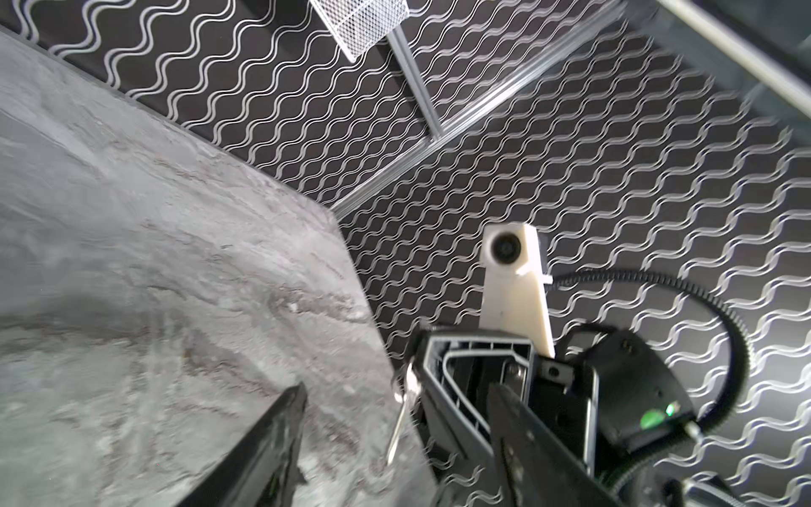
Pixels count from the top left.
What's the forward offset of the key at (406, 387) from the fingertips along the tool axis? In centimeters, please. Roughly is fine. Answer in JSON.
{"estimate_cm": 2}
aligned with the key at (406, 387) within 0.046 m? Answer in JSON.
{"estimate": true}
